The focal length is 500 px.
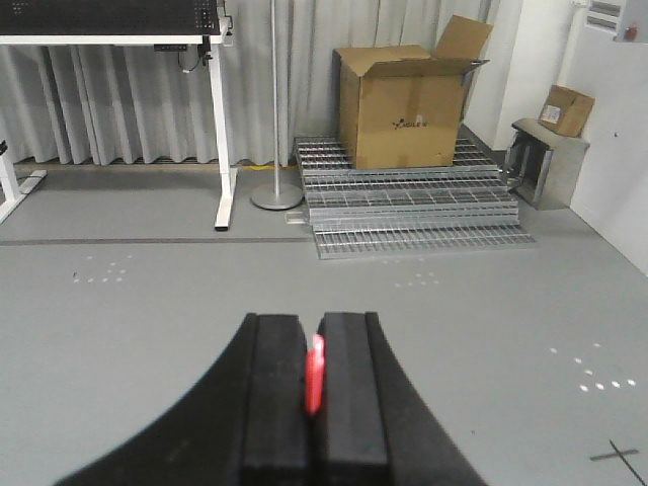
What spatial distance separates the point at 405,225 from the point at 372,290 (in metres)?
0.462

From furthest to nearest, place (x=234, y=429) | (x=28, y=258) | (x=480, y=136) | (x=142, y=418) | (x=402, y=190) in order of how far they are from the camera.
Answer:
1. (x=480, y=136)
2. (x=402, y=190)
3. (x=28, y=258)
4. (x=142, y=418)
5. (x=234, y=429)

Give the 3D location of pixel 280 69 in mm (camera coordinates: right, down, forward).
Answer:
(-170, -797, 2618)

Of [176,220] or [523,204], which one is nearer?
[176,220]

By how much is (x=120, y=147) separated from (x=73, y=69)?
44.9 cm

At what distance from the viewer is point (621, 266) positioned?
2.064 meters

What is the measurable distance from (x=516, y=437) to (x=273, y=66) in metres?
1.680

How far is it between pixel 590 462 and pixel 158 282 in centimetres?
147.9

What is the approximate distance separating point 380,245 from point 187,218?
0.902 meters

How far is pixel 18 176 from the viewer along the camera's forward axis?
267.2 centimetres

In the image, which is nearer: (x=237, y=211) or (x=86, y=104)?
(x=237, y=211)

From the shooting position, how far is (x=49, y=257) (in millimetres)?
2029

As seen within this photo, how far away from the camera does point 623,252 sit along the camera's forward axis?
7.032ft

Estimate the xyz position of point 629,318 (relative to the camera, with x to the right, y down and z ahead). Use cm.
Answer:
(111.2, 34.2, 177.6)

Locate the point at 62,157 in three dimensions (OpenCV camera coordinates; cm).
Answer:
(-138.2, -35.3, 276.4)

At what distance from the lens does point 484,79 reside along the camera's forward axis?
2833mm

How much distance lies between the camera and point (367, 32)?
2674 millimetres

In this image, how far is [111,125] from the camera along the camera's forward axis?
8.911ft

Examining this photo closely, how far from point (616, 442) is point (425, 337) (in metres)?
0.579

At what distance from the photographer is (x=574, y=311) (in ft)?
5.905

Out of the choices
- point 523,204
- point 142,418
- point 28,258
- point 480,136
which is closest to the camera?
point 142,418

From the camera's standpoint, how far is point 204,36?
1.867 metres

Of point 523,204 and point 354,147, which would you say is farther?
point 523,204
